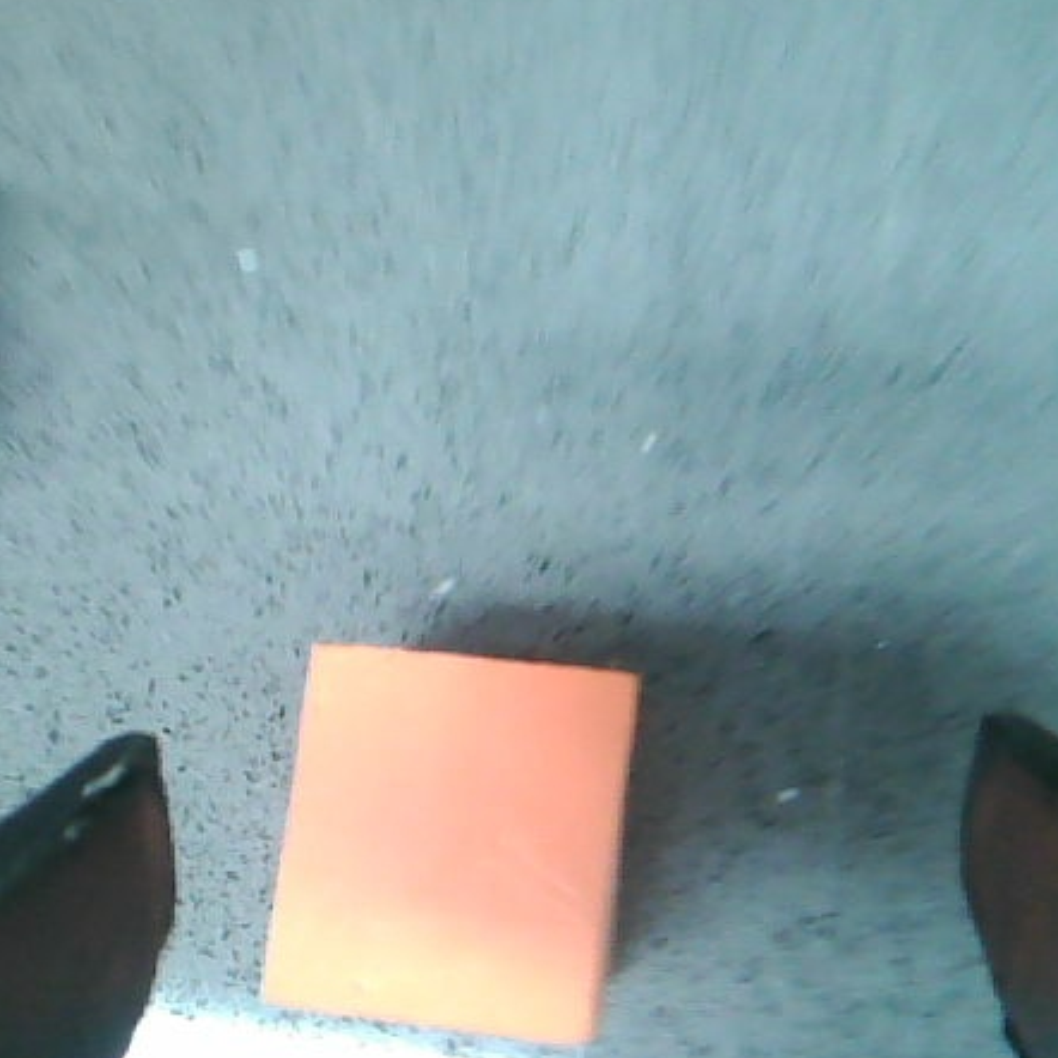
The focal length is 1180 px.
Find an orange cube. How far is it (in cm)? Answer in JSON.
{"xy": [458, 793], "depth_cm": 20.4}
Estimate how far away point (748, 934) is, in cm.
25.5
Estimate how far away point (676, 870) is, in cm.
25.8
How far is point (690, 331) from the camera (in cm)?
28.6
